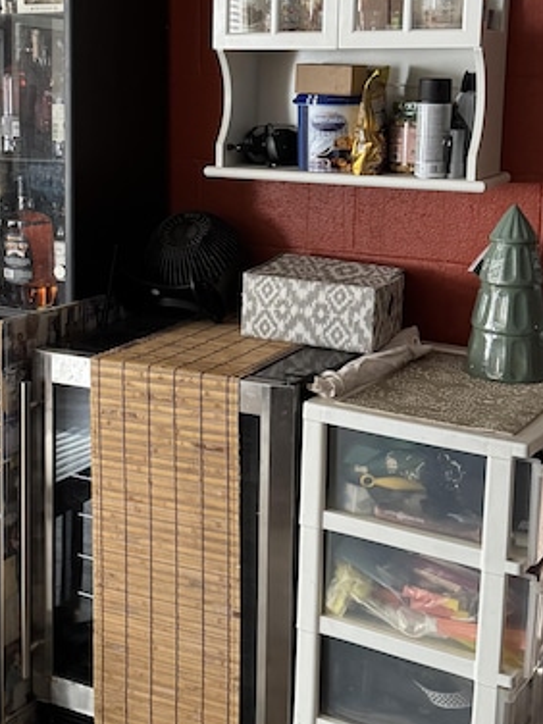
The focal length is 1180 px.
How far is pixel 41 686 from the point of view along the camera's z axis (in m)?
2.48

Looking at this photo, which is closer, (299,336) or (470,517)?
(470,517)

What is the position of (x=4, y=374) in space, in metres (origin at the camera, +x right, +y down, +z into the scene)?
(-0.51, 0.02, 2.24)

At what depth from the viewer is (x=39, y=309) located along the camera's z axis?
2.51 metres

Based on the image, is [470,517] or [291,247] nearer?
[470,517]

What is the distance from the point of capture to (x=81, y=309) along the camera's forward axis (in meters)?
2.47

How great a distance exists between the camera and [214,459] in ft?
7.06

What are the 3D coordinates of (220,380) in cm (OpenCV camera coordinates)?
(-9, 3, 212)

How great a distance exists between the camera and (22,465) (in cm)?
234

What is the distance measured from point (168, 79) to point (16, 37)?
15.4 inches

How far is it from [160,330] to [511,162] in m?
0.81

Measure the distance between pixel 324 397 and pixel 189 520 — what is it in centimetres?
36

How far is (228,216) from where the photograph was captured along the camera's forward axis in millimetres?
2737

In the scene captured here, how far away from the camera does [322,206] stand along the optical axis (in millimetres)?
2632

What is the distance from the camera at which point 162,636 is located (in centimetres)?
229

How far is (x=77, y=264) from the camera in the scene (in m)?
2.49

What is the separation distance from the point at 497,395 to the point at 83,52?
109 centimetres

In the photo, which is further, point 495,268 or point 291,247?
point 291,247

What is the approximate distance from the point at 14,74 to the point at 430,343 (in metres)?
1.08

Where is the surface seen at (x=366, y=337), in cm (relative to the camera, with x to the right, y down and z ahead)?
(18, -5, 234)

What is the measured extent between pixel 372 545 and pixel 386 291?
54cm
